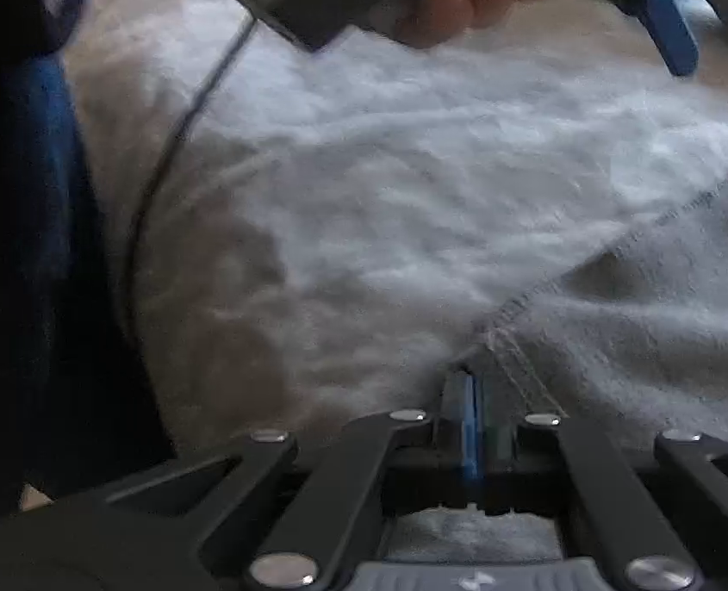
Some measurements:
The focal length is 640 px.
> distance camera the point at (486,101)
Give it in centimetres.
27.8
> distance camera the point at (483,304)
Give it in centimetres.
19.6
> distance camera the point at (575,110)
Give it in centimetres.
27.6
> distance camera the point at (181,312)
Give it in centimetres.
20.7
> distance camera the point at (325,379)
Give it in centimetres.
17.9
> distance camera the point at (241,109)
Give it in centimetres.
26.4
